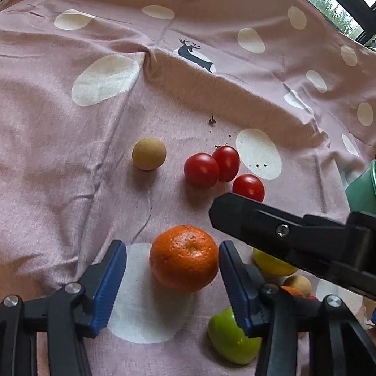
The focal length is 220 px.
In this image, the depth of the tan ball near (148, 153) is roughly sixteen centimetres.
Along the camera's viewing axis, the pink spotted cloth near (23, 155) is fourteen centimetres out.
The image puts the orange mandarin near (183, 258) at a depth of twelve centimetres.
